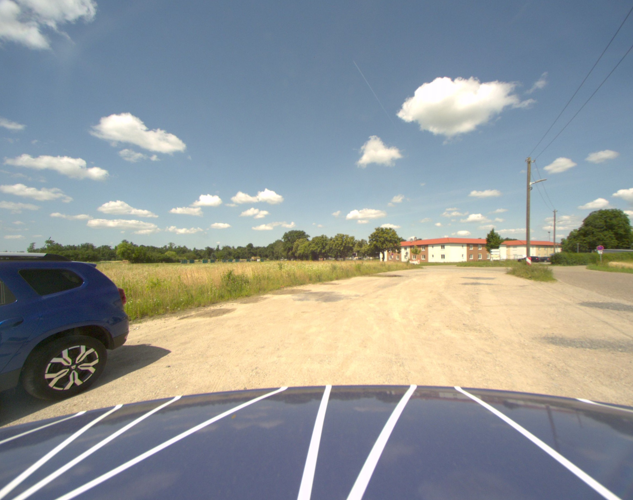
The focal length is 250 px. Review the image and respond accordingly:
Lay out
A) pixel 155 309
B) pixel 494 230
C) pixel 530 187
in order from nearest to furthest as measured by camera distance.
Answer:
pixel 155 309 → pixel 530 187 → pixel 494 230

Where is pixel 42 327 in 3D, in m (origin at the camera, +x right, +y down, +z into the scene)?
(-2.95, 0.84, 2.84)

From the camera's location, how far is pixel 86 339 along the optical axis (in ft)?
10.3

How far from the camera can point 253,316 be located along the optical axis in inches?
302

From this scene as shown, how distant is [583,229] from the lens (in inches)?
2871

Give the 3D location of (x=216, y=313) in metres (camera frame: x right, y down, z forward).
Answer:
(-3.19, 2.08, 8.22)

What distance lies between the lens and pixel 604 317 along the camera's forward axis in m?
5.80

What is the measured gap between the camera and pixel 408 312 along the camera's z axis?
7.48 meters

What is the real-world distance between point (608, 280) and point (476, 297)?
10.0 meters

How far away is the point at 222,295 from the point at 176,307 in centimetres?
205

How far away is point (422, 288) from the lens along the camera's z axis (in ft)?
41.8

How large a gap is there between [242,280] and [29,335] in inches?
384

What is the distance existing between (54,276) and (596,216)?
11129cm

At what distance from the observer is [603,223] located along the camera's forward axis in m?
69.6

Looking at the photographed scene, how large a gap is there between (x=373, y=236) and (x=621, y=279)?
50.8 m

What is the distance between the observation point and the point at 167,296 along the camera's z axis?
8210mm

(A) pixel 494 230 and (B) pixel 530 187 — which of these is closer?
(B) pixel 530 187

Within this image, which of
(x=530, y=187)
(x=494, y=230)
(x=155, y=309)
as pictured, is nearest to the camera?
(x=155, y=309)

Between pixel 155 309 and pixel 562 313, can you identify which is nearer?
pixel 562 313

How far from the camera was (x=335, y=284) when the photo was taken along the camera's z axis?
16.0 meters

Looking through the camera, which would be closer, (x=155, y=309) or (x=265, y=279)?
(x=155, y=309)

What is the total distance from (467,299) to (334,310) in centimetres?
518

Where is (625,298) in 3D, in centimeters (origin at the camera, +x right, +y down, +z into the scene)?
(1055, 167, 794)
